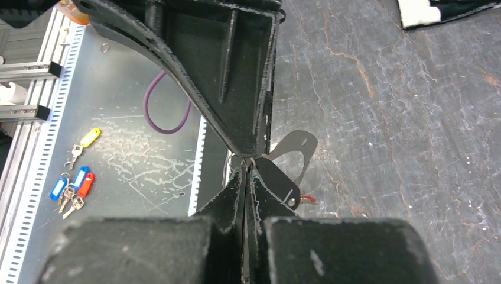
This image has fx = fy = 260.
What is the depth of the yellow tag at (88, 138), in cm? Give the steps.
Actual size ~ 4.9 cm
Endpoints: (81, 145), (99, 129)
Size in pixels = sqrt((99 - 81)**2 + (145 - 129)**2) = 24 px
Depth = focal length * actual size / size in pixels = 260 * 4.9 / 24 = 53.1 cm
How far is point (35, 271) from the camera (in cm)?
48.1
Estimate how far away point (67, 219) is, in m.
0.494
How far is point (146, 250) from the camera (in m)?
0.031
